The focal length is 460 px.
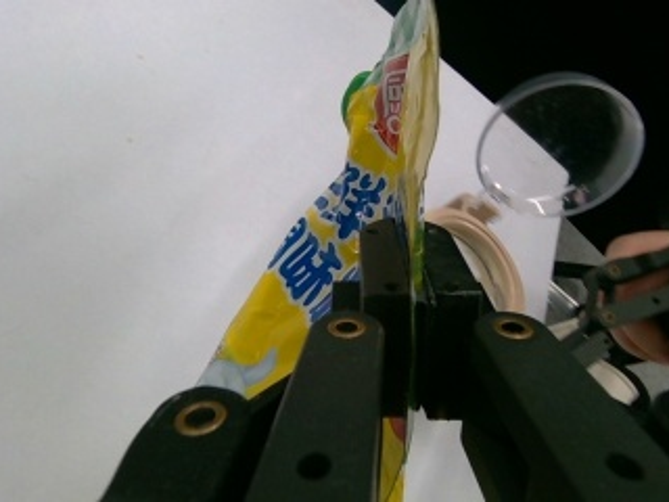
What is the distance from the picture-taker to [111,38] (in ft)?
1.01

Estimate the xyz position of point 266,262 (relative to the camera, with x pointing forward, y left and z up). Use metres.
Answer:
(0.291, 0.043, -0.007)

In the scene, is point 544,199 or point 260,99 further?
point 260,99

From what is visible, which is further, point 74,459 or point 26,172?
point 26,172

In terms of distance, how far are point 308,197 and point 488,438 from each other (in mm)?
269

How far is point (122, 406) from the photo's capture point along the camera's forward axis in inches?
8.61

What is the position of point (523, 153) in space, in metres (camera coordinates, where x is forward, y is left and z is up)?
(0.242, -0.103, 0.053)

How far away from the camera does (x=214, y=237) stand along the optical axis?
28.1 centimetres

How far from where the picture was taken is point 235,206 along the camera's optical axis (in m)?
0.30

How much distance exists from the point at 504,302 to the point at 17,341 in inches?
9.62

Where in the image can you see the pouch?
[373,199]

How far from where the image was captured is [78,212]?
0.816 ft

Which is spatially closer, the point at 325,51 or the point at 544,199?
the point at 544,199

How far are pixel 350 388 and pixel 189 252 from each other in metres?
0.23

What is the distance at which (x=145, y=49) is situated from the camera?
31.8 cm

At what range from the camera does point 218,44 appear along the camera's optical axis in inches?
13.92

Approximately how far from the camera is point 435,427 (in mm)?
297

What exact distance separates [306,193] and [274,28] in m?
0.17
